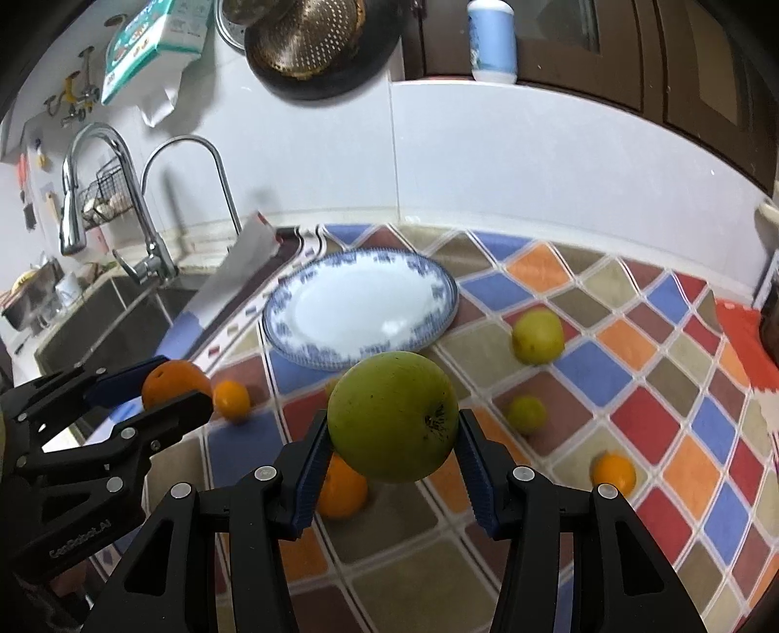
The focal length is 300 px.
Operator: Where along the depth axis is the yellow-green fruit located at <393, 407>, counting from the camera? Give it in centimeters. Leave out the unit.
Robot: 9.0
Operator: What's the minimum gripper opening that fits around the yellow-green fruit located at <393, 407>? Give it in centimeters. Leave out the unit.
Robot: 4.4
